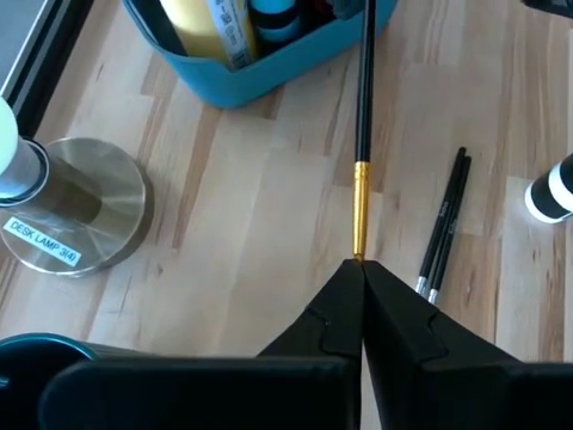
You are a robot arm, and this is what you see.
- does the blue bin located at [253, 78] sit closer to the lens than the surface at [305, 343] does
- No
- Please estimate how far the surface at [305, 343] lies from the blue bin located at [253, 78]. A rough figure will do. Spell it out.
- Twenty-four centimetres
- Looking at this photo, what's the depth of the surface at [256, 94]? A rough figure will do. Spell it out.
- Thirty centimetres
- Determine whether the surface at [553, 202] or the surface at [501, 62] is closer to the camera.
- The surface at [553, 202]
